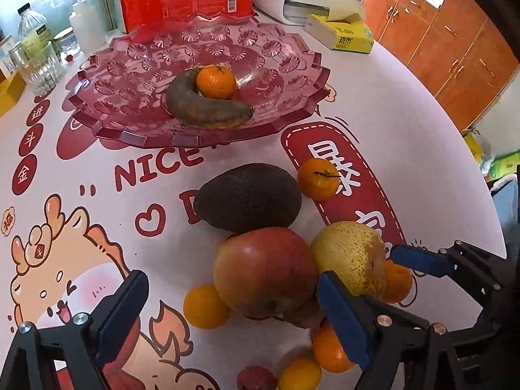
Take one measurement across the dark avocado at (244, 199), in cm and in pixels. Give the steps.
True span ≈ 8.1 cm
Edges: (193, 208), (300, 190)
Apparent span = sqrt((300 - 193)^2 + (208 - 190)^2) = 109 px
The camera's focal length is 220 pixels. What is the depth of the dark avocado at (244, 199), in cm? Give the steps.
Depth = focal length * true span / apparent span = 220 * 8.1 / 109 = 16.3 cm
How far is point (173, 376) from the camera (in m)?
0.142
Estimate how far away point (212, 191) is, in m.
0.159
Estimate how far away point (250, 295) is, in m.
0.119
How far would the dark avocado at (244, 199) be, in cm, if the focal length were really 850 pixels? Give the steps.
Depth = focal length * true span / apparent span = 850 * 8.1 / 109 = 63.2 cm
